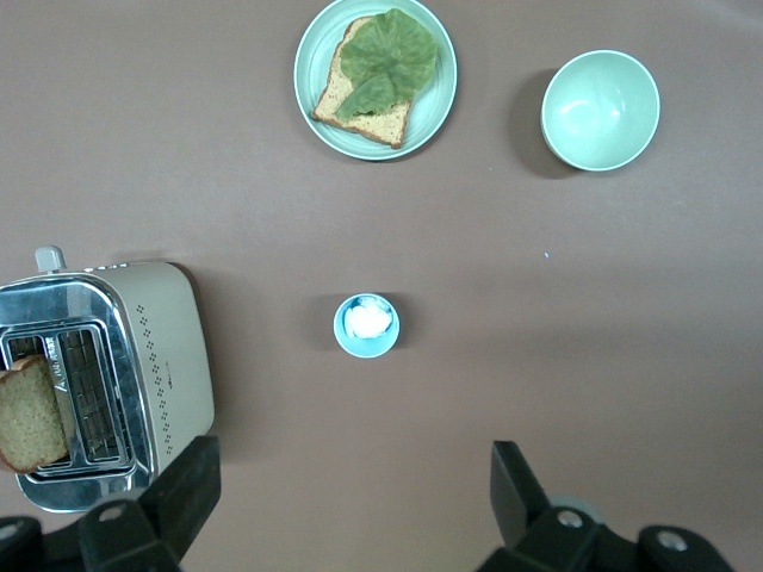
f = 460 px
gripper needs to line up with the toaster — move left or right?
Left.
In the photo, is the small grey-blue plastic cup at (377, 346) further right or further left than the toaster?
Right.
